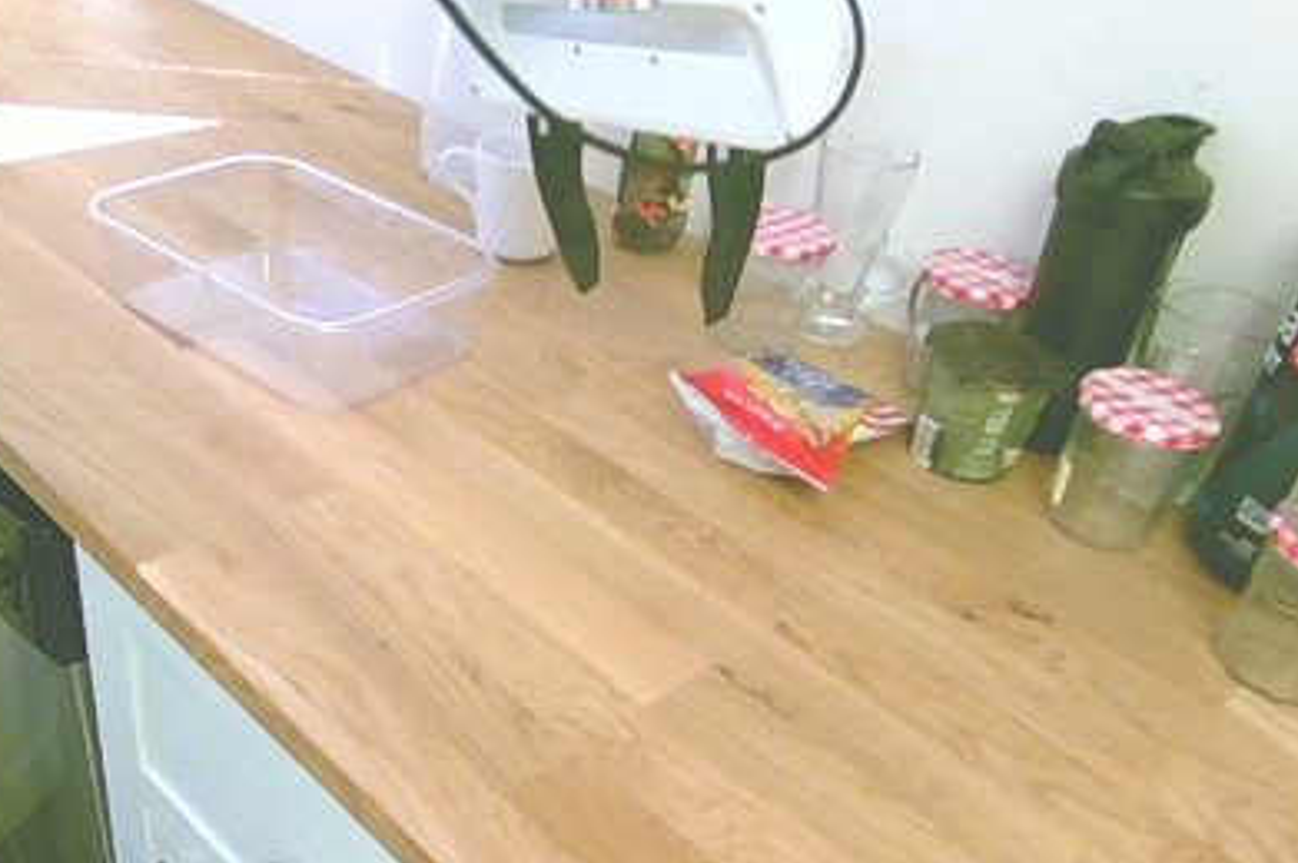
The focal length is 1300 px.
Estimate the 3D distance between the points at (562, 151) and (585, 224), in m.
0.042
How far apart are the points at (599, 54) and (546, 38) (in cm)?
3.3
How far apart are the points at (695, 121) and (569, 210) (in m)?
0.105
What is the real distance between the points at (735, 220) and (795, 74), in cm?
8.6
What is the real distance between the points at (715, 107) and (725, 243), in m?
0.067
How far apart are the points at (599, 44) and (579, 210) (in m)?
0.094
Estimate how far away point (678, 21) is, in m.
0.577
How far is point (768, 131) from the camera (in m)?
0.571
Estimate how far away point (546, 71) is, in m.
0.638
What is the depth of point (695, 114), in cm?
59.2
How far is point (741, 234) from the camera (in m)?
0.632
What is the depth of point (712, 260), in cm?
63.7
